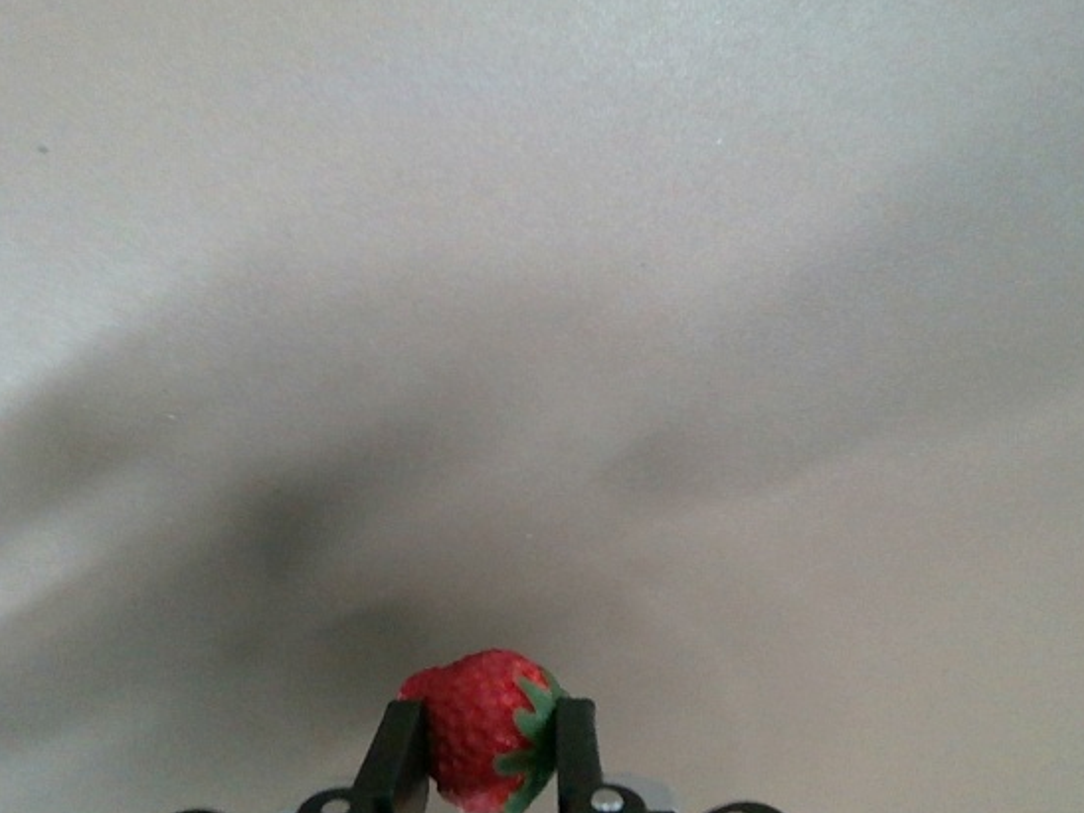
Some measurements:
1. Ignore everything else; how wide is the small red strawberry? I need it in centimeters. Answer in JSON.
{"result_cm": 2.6}
2. depth of the small red strawberry
I need it in centimeters. Answer in JSON.
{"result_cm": 15.1}
